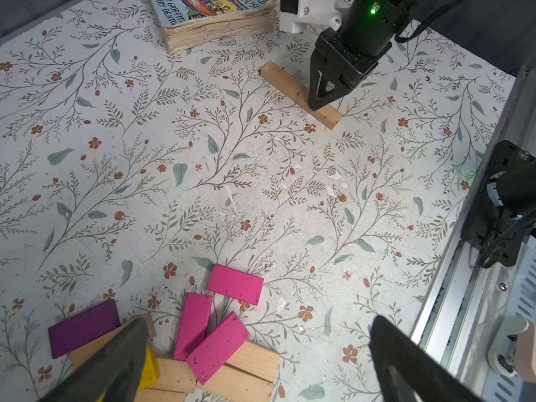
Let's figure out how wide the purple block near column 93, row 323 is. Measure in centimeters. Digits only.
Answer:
2.9
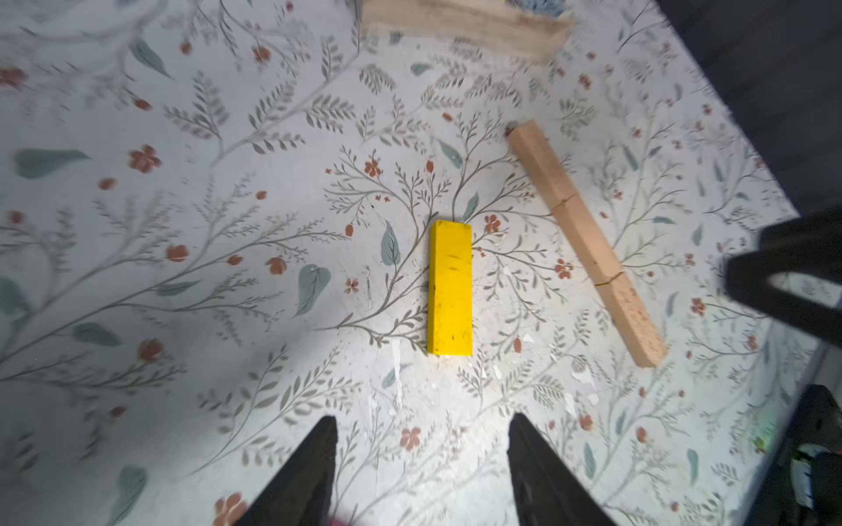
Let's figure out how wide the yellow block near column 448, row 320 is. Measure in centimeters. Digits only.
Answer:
3.1
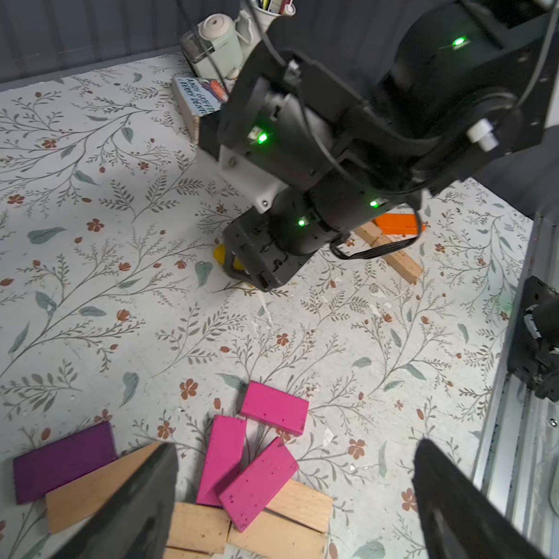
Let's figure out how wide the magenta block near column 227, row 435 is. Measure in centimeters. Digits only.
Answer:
2.8
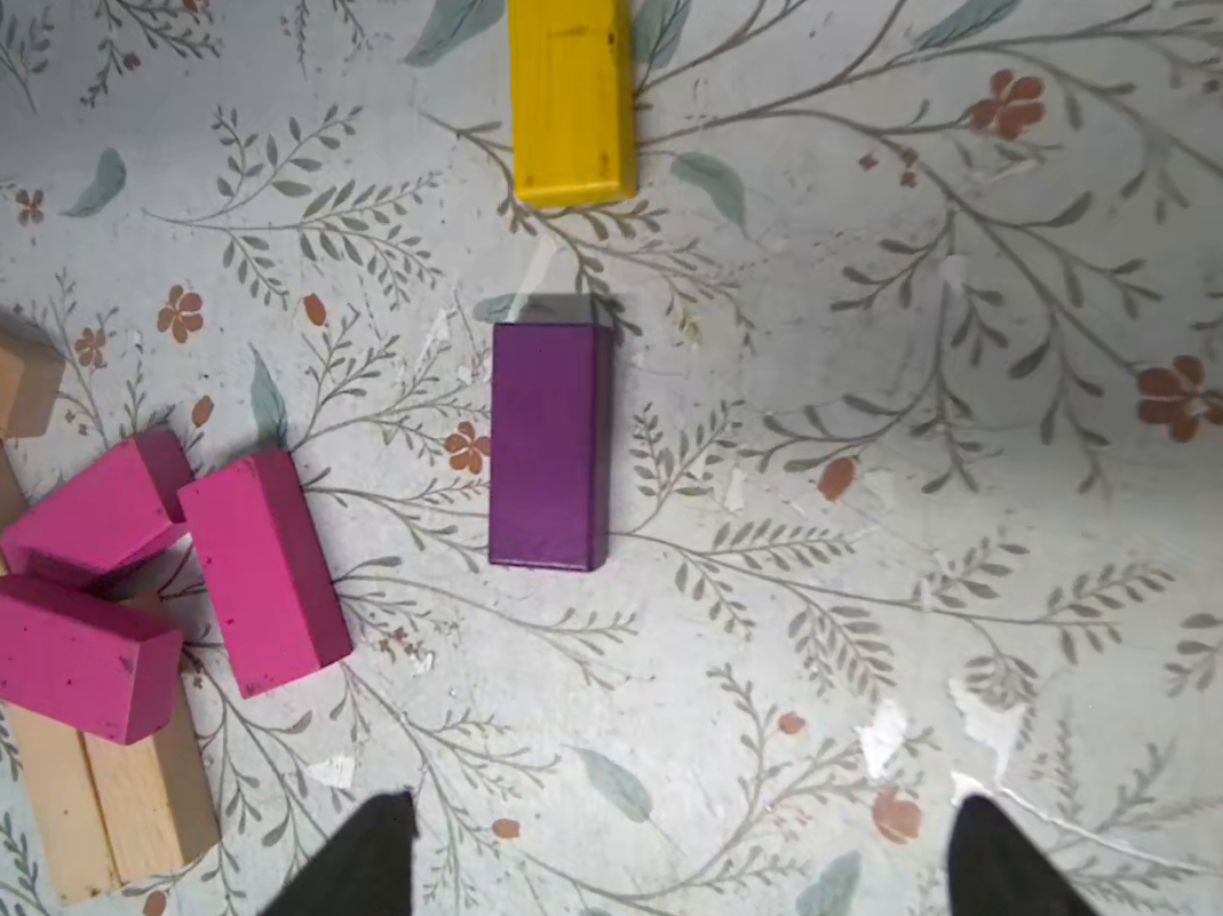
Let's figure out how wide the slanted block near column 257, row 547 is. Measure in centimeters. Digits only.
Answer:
3.3
